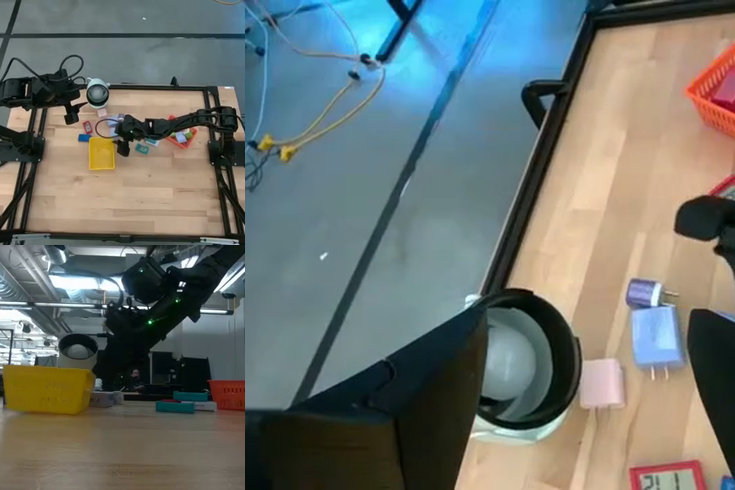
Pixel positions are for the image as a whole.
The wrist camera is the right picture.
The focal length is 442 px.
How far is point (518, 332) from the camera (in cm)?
37.4
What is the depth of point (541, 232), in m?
0.576
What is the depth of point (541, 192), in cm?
60.7
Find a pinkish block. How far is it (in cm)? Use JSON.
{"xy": [602, 384], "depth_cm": 43.1}
